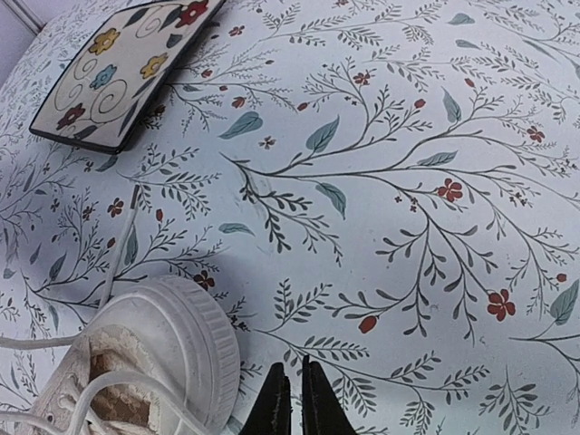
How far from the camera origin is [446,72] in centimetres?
20.1

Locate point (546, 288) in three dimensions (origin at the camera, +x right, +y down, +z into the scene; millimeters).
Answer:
(154, 44, 139)

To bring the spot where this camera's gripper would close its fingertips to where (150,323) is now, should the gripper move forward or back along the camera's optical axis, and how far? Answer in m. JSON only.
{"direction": "forward", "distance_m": 0.035}

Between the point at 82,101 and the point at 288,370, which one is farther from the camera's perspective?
the point at 82,101

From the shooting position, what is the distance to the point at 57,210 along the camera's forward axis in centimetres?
23.8

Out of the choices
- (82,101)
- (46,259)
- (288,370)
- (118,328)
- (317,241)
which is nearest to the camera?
(118,328)

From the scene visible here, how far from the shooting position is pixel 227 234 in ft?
0.632

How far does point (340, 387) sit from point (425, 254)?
0.088 m

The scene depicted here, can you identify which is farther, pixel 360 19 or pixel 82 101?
pixel 82 101

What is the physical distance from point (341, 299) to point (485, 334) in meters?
0.087

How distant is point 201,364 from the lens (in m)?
0.126

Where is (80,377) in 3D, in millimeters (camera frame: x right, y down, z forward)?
(-116, 89, 126)

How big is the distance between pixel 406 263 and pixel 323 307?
0.052 m

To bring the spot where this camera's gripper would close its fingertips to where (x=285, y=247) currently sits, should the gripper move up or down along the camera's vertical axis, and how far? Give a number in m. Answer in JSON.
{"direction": "up", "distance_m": 0.034}

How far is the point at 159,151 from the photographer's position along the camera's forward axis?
0.229 metres

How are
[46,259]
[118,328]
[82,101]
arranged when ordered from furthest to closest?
[82,101] > [46,259] > [118,328]

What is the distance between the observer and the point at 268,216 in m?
0.191

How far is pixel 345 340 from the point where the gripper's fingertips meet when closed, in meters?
0.072

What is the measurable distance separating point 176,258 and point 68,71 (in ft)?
1.048

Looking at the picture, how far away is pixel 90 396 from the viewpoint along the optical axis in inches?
4.84

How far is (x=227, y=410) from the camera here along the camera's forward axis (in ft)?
0.464

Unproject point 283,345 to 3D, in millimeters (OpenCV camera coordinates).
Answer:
(-5, 73, 163)

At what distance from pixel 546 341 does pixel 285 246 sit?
0.172 m

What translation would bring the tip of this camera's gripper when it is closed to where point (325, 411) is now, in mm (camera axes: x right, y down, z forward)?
(7, -5, -30)

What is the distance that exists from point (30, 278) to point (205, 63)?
0.268 meters

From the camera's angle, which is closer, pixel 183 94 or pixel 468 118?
pixel 468 118

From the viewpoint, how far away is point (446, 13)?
0.224 meters
